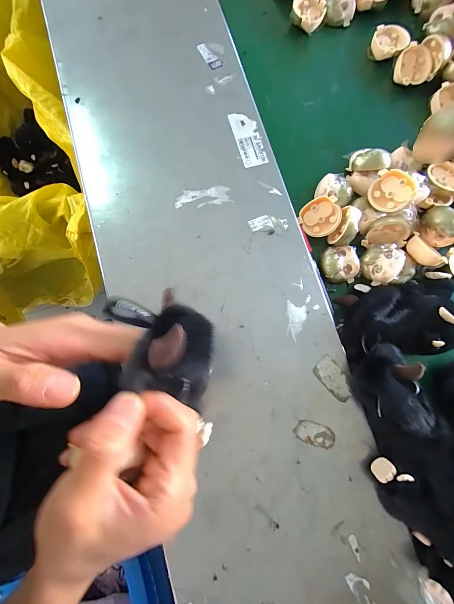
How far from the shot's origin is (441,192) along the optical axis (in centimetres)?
34.3

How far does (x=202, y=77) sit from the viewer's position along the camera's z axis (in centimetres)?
36.4

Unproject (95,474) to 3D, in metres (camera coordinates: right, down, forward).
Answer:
(-0.067, 0.089, 0.144)

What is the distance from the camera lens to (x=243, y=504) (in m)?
0.285

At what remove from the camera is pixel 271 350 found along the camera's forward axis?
12.17 inches

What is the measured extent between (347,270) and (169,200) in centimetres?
23.5

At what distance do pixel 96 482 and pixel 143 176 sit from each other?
312 mm

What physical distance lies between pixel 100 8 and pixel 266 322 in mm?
482

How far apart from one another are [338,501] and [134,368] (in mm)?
263

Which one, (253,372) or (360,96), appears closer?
(253,372)

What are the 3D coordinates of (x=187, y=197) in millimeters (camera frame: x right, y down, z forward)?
(-48, -128, 334)

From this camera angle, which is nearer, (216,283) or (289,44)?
(216,283)

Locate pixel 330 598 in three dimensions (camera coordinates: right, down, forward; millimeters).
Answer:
(99, 285, 273)

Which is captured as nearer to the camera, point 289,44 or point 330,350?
point 330,350

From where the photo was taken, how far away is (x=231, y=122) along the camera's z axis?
1.150 feet

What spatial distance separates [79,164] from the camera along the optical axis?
1.064ft

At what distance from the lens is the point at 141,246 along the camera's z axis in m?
0.323

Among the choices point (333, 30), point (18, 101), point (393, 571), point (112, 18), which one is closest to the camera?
point (393, 571)

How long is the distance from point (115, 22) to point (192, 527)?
2.076ft

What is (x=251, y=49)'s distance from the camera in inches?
16.10

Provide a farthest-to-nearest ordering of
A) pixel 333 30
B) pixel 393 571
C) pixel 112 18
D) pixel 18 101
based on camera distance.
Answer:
pixel 18 101 → pixel 333 30 → pixel 112 18 → pixel 393 571

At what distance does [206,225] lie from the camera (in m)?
0.330

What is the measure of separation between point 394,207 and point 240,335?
241 mm
